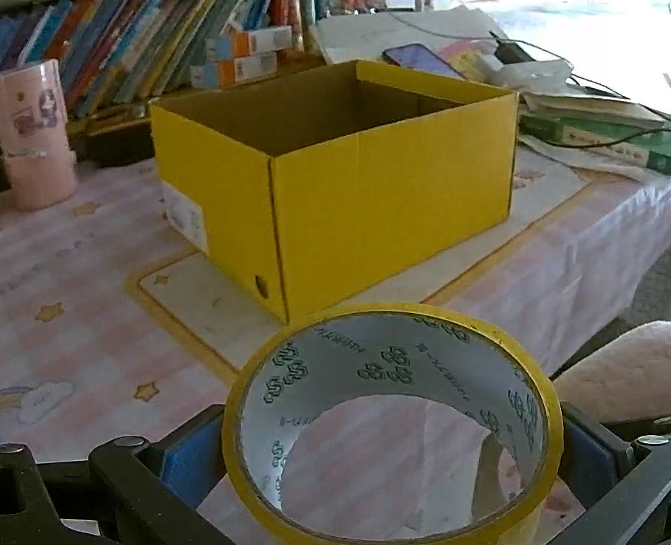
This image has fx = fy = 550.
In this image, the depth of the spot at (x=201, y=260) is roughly 450 millimeters.
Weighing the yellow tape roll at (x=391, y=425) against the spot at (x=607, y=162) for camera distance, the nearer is the yellow tape roll at (x=391, y=425).
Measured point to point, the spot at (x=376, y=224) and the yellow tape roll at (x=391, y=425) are 136 millimeters apart.
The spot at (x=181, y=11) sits 809 millimeters from the camera.
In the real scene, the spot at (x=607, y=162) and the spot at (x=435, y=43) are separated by 380 millimeters, point to point.
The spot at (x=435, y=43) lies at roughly 830 millimeters from the camera.
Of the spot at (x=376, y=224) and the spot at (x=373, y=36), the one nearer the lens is the spot at (x=376, y=224).
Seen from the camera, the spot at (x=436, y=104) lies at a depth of 495 millimeters.
